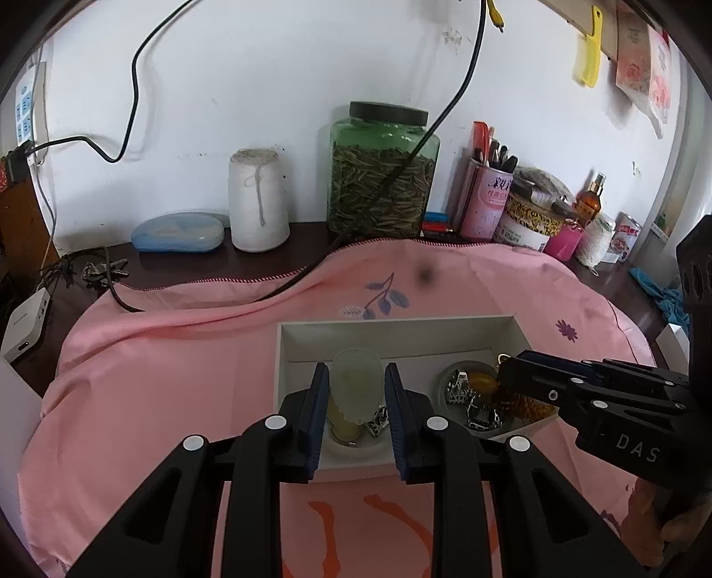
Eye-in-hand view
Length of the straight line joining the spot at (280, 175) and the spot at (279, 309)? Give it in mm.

152mm

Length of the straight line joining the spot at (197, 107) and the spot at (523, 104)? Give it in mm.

441mm

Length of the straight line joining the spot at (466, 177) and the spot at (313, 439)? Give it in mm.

372mm

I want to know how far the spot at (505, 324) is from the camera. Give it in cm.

20.3cm

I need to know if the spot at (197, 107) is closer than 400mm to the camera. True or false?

true

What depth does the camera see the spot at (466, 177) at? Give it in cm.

33.0cm

